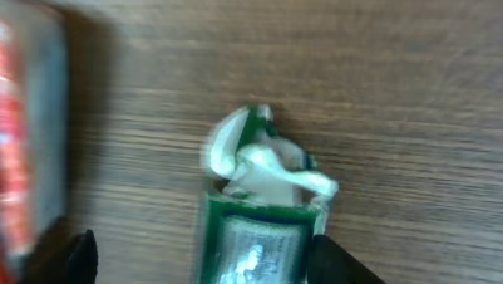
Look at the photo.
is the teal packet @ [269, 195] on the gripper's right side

yep

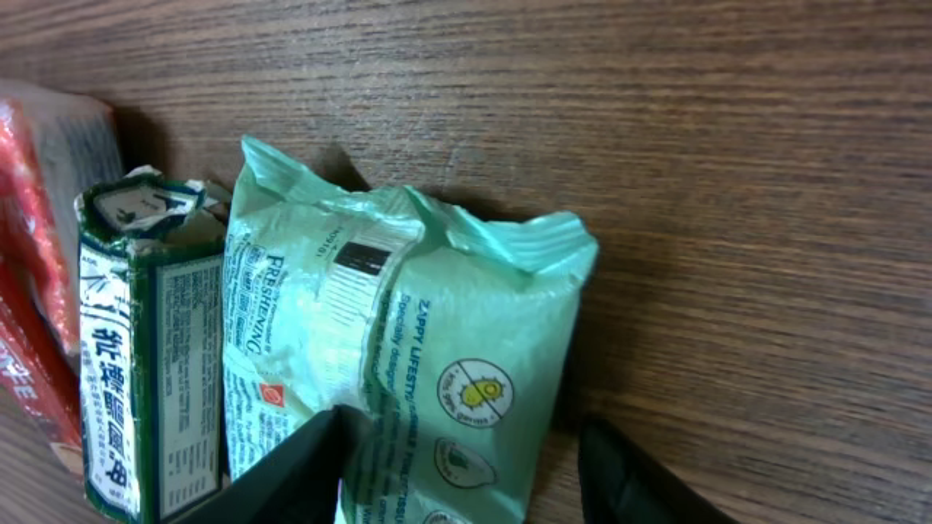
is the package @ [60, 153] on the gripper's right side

nope

